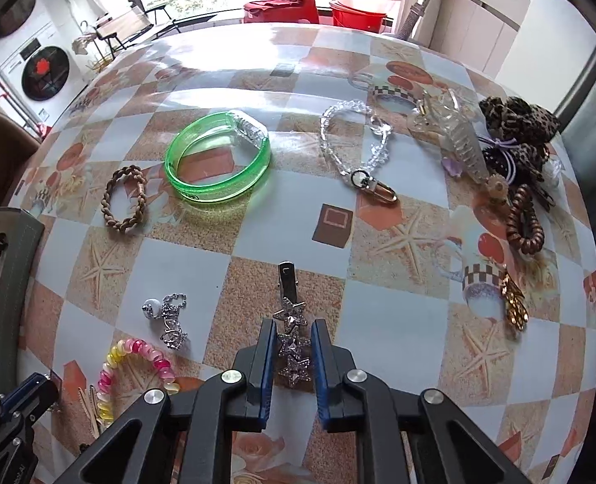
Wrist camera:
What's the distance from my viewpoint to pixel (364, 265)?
Around 14.1cm.
